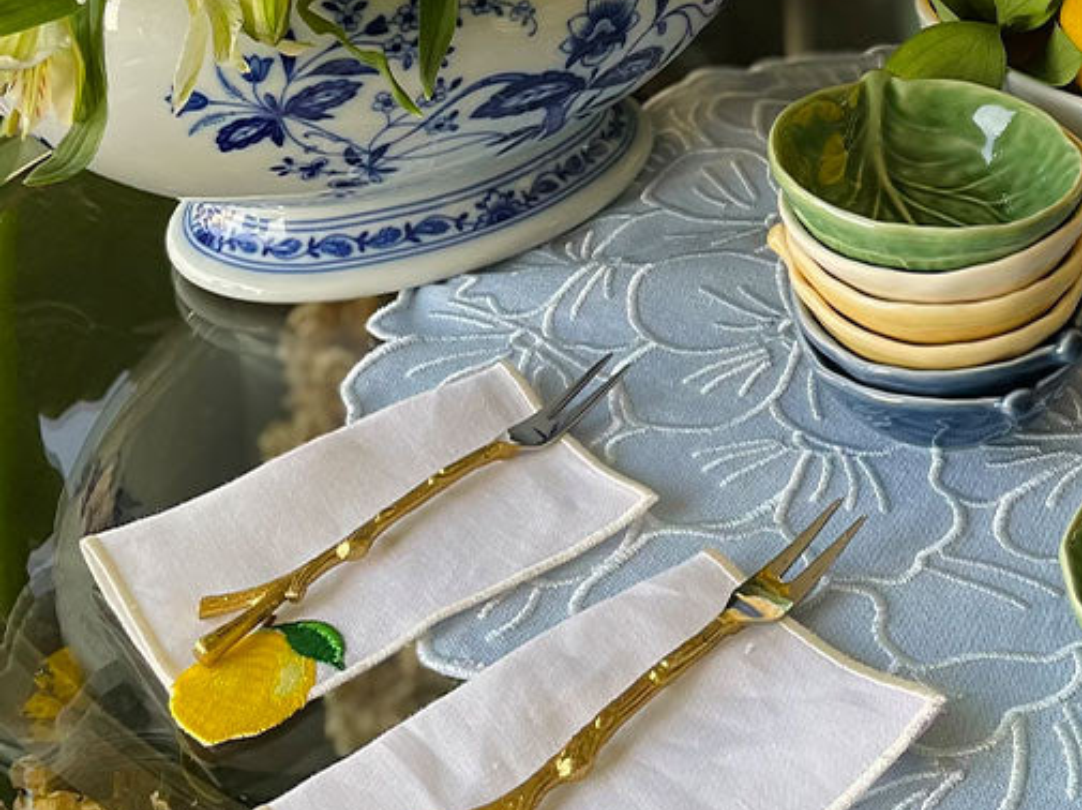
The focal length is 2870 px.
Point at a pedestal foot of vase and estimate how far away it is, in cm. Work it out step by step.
Position in the image: (408, 223)
Opposite edges: (181, 275), (648, 155)
Apparent span = √((648 − 181)² + (275 − 155)²) = 482 px
Physical span ≈ 14.5 cm
Depth = focal length × physical span ÷ apparent span = 2870 × 14.5 ÷ 482 = 86.3 cm
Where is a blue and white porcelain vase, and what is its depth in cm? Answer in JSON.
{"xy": [498, 86], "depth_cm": 82.1}
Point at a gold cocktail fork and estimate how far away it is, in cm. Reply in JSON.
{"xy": [607, 723], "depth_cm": 68.8}
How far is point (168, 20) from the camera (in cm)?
76.3
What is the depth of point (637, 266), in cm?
86.9
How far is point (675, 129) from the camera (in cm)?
94.4
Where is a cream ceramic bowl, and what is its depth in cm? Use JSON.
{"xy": [969, 275], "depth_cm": 74.5}
